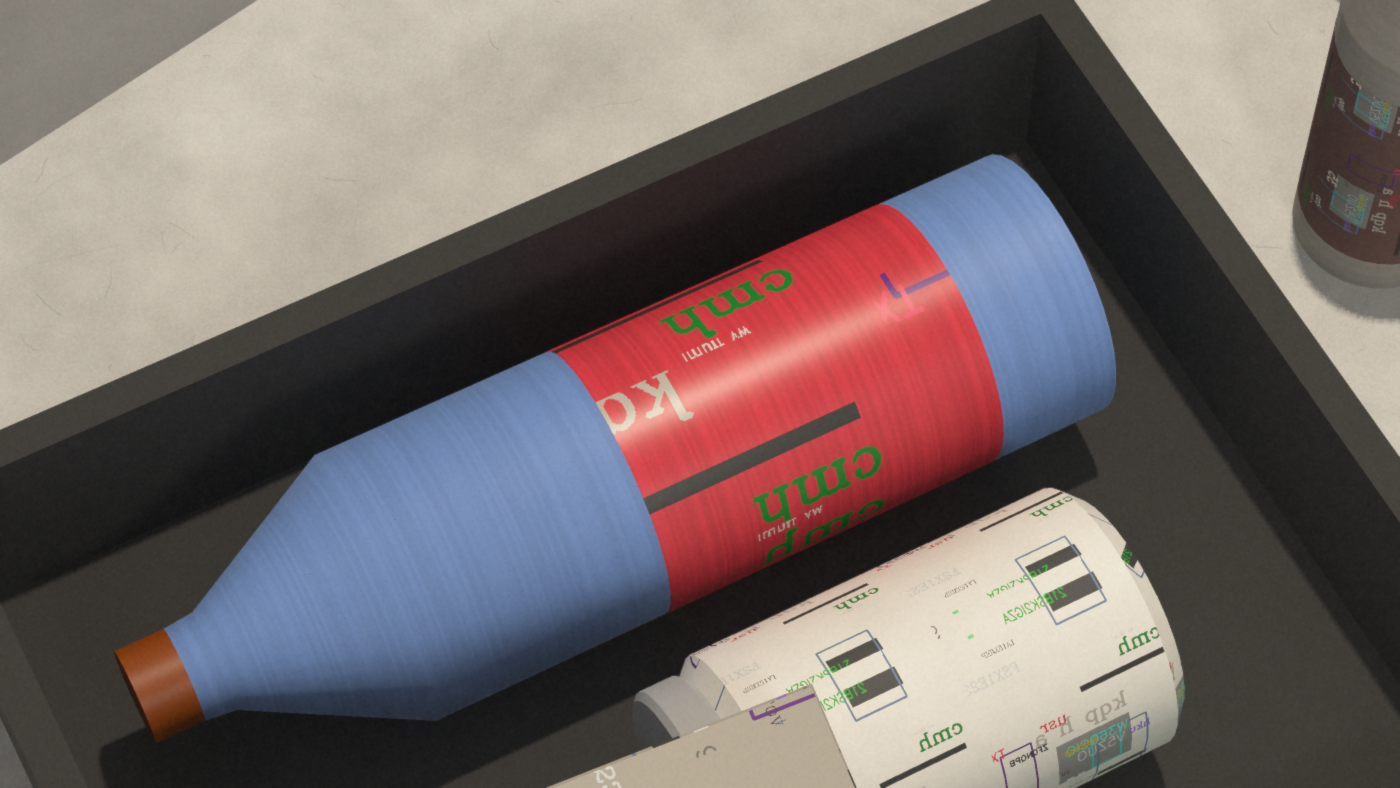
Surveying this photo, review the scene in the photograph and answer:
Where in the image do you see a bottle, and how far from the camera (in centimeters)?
[649,463], 107.3 centimeters

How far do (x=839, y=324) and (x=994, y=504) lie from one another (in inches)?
4.02

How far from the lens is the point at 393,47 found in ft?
4.12

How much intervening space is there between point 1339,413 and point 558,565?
0.783 ft

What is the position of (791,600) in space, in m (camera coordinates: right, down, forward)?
(0.029, 0.065, 1.142)

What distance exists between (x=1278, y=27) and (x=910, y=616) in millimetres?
316

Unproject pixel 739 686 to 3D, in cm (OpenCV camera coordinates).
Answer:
(1.1, 8.3, 103.7)

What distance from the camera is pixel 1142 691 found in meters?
1.05

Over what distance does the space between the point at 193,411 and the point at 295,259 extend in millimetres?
113

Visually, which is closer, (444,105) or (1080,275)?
(1080,275)

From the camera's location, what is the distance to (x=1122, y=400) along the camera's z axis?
117.8 centimetres

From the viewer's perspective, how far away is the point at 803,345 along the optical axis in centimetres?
108.8

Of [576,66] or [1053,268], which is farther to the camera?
[576,66]

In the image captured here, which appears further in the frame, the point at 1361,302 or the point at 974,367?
the point at 1361,302

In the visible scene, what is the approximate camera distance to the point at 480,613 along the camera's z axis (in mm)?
1063

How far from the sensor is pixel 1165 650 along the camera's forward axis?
105.3 cm

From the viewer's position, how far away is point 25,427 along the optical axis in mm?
1094

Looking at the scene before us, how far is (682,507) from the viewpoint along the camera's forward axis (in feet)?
3.53
